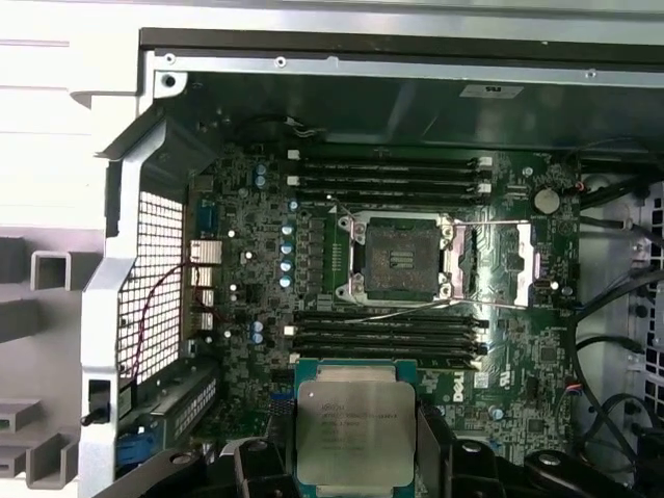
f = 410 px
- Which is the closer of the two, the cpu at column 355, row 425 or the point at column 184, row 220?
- the cpu at column 355, row 425
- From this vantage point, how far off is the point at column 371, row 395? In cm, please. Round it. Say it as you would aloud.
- fifteen centimetres
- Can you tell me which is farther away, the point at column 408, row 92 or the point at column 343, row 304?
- the point at column 343, row 304
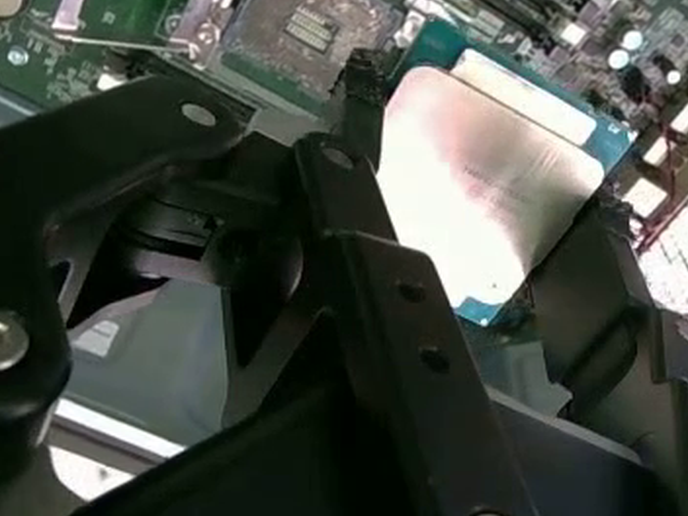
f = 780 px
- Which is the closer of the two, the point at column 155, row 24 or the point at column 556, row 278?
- the point at column 556, row 278
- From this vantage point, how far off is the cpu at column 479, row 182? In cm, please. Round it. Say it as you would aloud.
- fourteen centimetres
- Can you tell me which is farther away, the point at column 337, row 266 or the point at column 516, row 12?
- the point at column 516, row 12
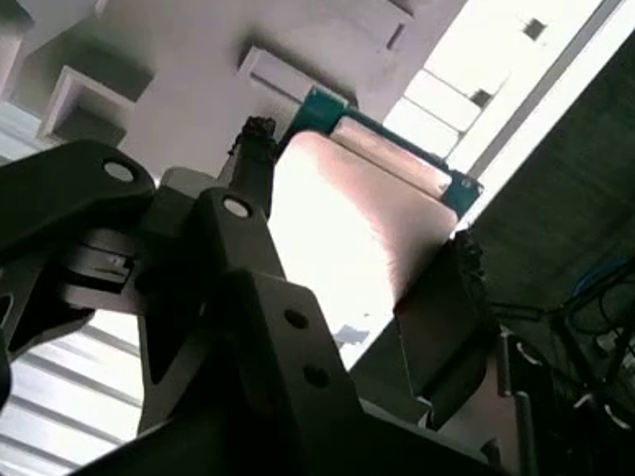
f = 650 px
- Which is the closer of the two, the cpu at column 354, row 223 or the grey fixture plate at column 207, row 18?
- the cpu
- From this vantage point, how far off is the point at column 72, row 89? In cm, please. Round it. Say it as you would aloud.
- twenty-nine centimetres
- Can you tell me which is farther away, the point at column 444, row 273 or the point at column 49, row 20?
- the point at column 49, row 20
